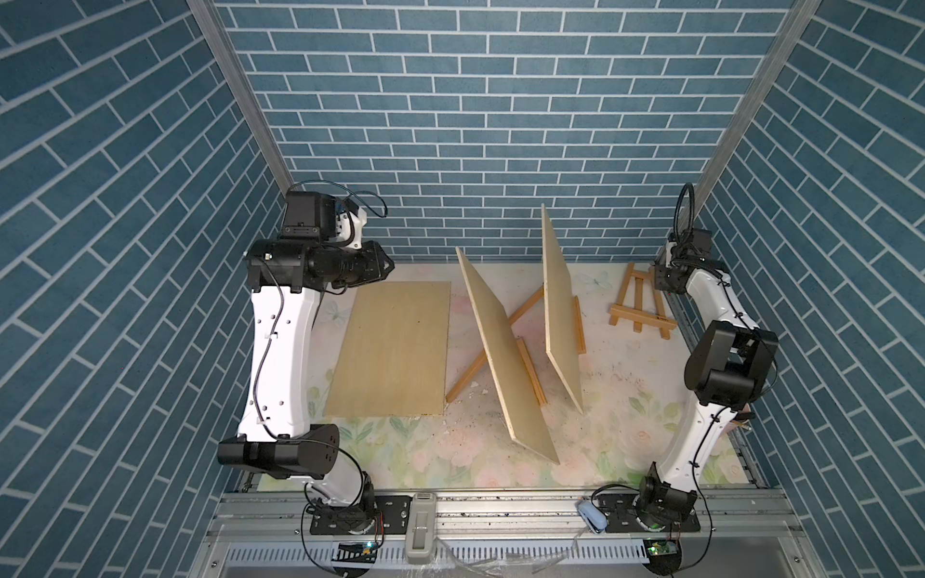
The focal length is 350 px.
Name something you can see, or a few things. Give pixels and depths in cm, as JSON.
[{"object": "grey rail handle", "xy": [422, 527], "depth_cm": 72.1}]
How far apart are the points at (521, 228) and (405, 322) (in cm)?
48.0
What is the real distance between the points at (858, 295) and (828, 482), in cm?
36.8
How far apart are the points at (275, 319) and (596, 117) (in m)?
0.853
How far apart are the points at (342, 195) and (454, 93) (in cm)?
44.9
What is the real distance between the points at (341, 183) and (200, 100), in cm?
35.9
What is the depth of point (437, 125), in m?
0.903
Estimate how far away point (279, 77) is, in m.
0.822
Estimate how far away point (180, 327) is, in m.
0.661
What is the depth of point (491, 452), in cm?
84.3
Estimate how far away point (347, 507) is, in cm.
64.8
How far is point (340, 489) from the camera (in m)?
0.576
